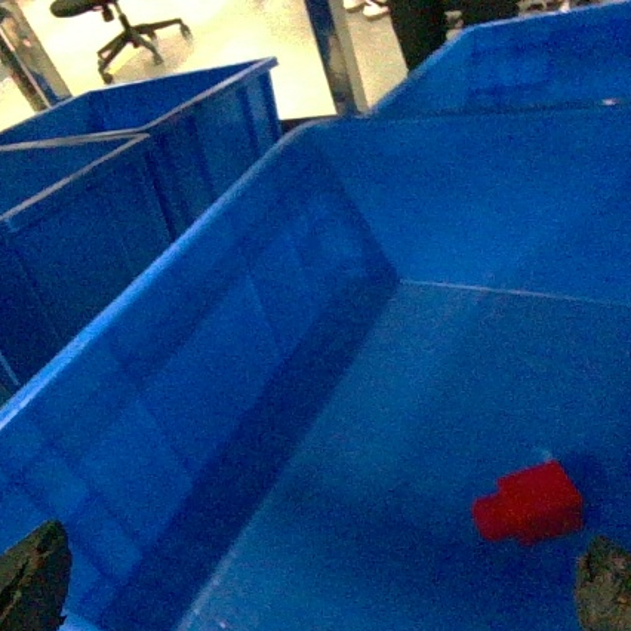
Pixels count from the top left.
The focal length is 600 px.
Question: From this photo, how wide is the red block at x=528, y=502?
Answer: It's about 0.042 meters across.

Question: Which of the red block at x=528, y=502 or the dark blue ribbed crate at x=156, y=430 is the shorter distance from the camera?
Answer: It looks like the red block is nearer.

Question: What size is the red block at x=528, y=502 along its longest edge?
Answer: close to 0.061 meters

